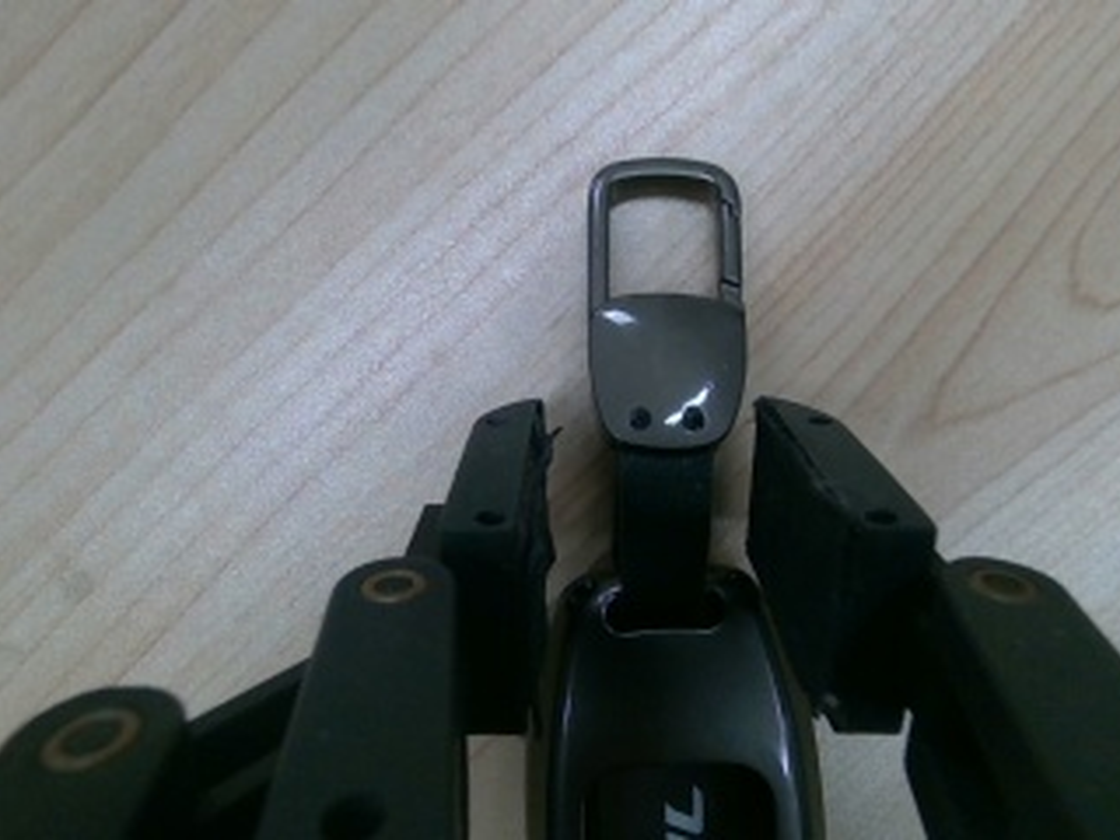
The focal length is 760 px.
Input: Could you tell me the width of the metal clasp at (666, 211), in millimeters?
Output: about 17mm
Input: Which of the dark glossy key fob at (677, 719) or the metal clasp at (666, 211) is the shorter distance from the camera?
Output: the dark glossy key fob
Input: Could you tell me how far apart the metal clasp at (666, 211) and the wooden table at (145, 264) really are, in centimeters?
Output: about 8.0cm
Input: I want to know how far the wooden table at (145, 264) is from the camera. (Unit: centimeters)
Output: about 11.5cm
